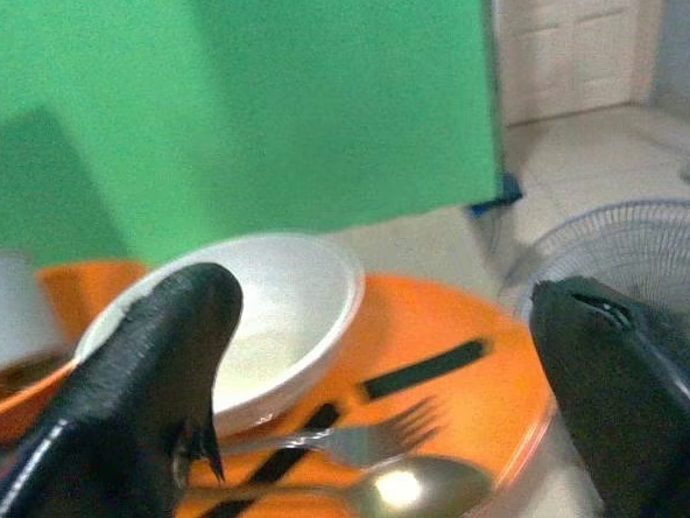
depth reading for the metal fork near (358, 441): 23 centimeters.
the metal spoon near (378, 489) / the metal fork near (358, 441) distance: 4 centimeters.
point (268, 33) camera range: 38 centimeters.
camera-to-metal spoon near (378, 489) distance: 19 centimeters.
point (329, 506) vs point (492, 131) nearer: Point (329, 506).
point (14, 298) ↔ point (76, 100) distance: 18 centimeters.
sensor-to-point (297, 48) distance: 38 centimeters.
